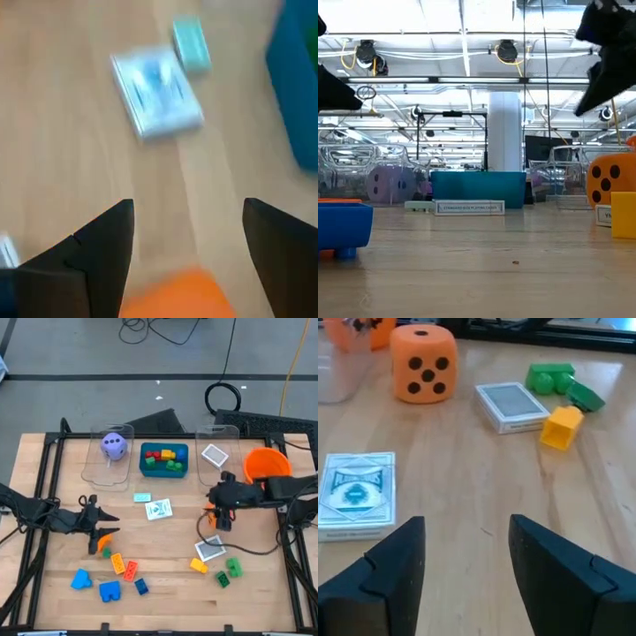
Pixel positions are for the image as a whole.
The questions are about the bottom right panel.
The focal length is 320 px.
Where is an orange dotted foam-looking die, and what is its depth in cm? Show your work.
Location: (424, 364)
Edges: (423, 324), (423, 403)
Size in the image = 403 - 324 = 79 px
Real size ≈ 10.0 cm
Depth = focal length × real size / size in the image = 320 × 10.0 / 79 = 40.5 cm
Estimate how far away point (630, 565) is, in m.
0.251
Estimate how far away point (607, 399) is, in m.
0.458
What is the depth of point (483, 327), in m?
0.615
